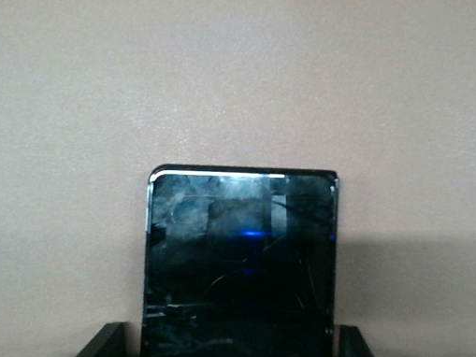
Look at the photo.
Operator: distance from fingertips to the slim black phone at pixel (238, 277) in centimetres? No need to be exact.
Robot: 4 cm.
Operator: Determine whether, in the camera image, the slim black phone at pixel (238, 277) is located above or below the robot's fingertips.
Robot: Above.
